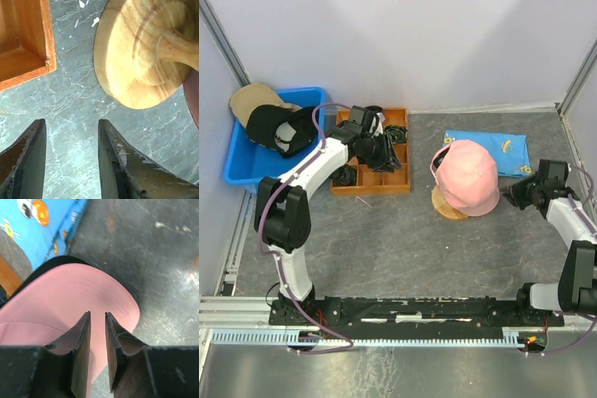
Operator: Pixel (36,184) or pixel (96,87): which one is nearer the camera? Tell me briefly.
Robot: Looks like pixel (36,184).
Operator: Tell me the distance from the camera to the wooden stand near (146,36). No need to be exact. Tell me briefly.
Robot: Somewhere near 303 millimetres.
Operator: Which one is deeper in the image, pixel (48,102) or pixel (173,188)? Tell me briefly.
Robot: Pixel (48,102) is further away.
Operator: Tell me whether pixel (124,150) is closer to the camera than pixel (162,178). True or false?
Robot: false
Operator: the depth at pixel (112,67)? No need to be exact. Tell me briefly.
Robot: About 300 millimetres.
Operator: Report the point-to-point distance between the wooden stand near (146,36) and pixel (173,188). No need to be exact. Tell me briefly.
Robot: About 247 millimetres, straight-line.
